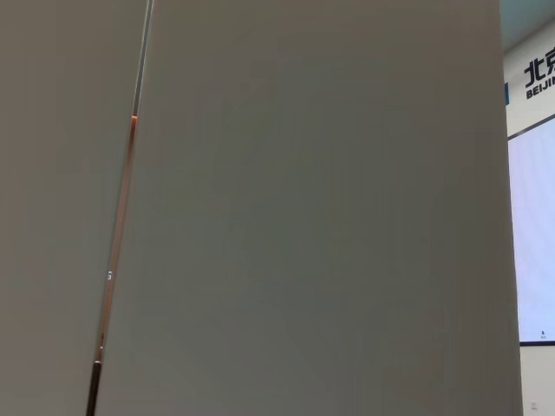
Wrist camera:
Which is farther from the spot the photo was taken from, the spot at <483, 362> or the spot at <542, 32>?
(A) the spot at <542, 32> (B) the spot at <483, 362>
A

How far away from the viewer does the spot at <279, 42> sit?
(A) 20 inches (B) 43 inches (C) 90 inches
A

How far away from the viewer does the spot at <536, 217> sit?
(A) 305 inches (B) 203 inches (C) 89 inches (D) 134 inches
B

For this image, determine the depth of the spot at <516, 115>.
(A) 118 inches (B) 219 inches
B

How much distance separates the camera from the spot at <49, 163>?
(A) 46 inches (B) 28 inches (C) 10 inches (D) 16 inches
D

